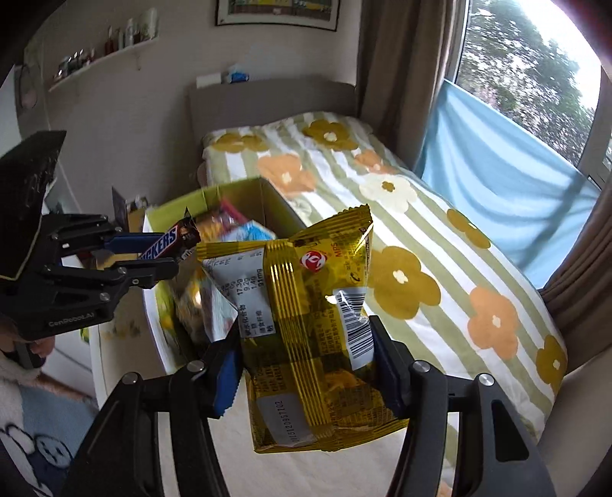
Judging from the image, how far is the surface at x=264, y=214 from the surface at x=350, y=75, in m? around 1.446 m
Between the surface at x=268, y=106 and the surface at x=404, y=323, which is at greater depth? the surface at x=268, y=106
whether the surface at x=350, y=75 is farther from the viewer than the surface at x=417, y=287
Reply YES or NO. YES
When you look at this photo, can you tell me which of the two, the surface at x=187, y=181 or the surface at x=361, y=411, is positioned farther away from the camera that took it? the surface at x=187, y=181
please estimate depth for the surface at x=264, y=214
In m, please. around 0.503 m
